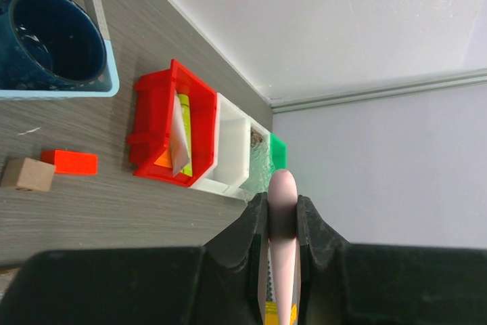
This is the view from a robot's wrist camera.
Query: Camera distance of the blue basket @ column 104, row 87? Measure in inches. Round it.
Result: about 13 in
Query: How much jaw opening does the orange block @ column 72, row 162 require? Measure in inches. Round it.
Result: about 1 in
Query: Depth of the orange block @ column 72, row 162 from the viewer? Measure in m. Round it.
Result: about 0.34 m
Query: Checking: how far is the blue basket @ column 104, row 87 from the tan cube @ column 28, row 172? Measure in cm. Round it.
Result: about 12 cm
